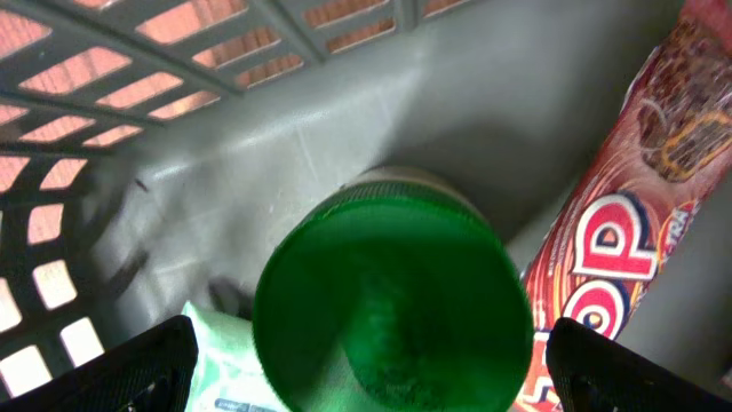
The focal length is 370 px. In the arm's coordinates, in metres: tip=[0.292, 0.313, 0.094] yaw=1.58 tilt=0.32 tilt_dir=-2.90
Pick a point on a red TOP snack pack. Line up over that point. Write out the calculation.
Red TOP snack pack: at (665, 158)
Spot straight below the gripper: (364, 338)
Error right in the image: about 0.105 m
Error up in the image: about 0.046 m
Image right, in the arm's axes = (cos(yaw), sin(yaw)) = (cos(1.58), sin(1.58)) = (-0.009, 1.000)
Image up, in the arm's axes = (-sin(yaw), cos(yaw)) = (-1.000, -0.009)
Move = error right * image right + error up * image up = 0.105 * (-0.009, 1.000) + 0.046 * (-1.000, -0.009) = (-0.047, 0.105) m
Target = tip + move = (0.292, 0.313) + (-0.047, 0.105) = (0.245, 0.418) m
Distance to move = sqrt((-0.047)^2 + 0.105^2) = 0.115 m
Already lined up (within 0.02 m)? 0.115 >= 0.02, so no
